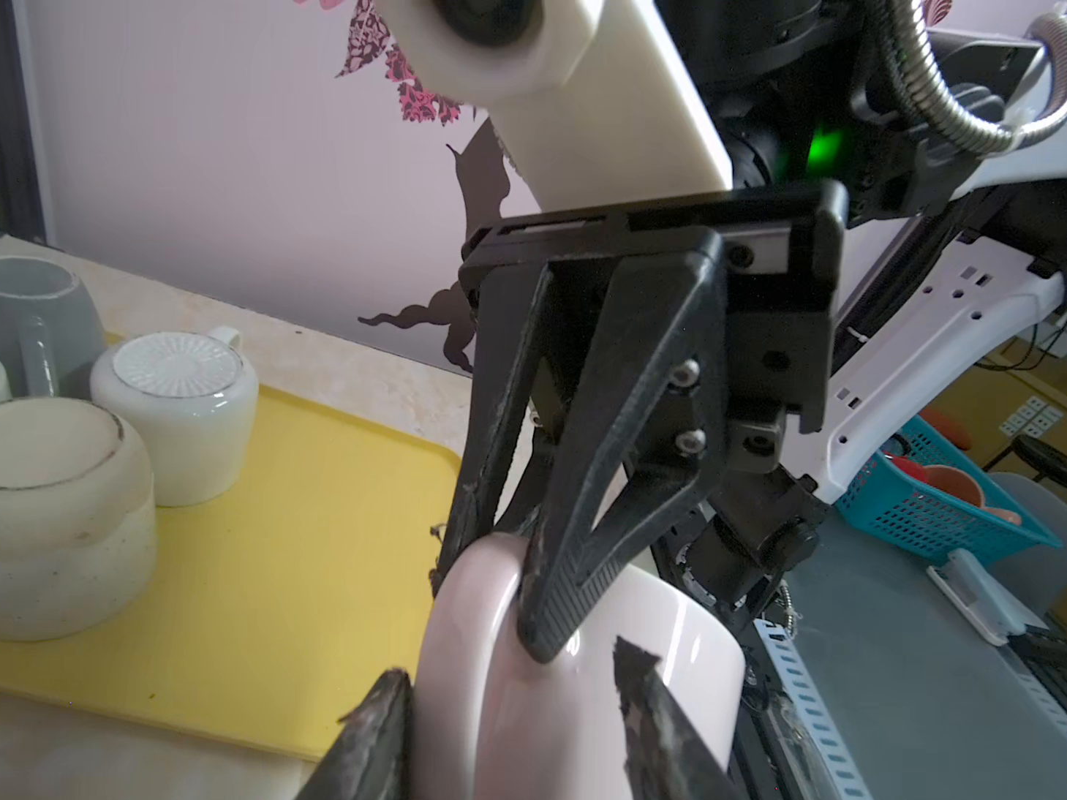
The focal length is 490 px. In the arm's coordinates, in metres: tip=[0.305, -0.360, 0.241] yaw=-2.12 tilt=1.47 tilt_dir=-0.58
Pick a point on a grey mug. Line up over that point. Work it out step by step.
Grey mug: pixel (24, 308)
Going straight down, the gripper lands at: (509, 701)
Offset right in the picture ≈ -0.278 m
Offset up in the picture ≈ 0.239 m
Picture right, in the arm's axes = (cos(yaw), sin(yaw)) = (cos(-2.12), sin(-2.12)) = (-0.522, -0.853)
Picture up, in the arm's axes = (-sin(yaw), cos(yaw)) = (0.853, -0.522)
Move = offset right × picture right + offset up × picture up = -0.278 × (-0.522, -0.853) + 0.239 × (0.853, -0.522) = (0.349, 0.112) m
New position = tip + move = (0.305, -0.360) + (0.349, 0.112) = (0.654, -0.248) m
Distance to move = √(0.349² + 0.112²) = 0.367 m
Lined up already (within 0.02 m)? 0.367 ≥ 0.02, so no
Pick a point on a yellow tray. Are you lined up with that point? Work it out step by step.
Yellow tray: pixel (282, 605)
Going straight down, the gripper lands at: (509, 701)
Offset right in the picture ≈ -0.086 m
Offset up in the picture ≈ 0.160 m
Picture right, in the arm's axes = (cos(yaw), sin(yaw)) = (cos(-2.12), sin(-2.12)) = (-0.522, -0.853)
Picture up, in the arm's axes = (-sin(yaw), cos(yaw)) = (0.853, -0.522)
Move = offset right × picture right + offset up × picture up = -0.086 × (-0.522, -0.853) + 0.160 × (0.853, -0.522) = (0.181, -0.010) m
New position = tip + move = (0.305, -0.360) + (0.181, -0.010) = (0.486, -0.370) m
Distance to move = √(0.181² + (-0.010)²) = 0.181 m
Lined up (within 0.02 m)? 0.181 ≥ 0.02, so no
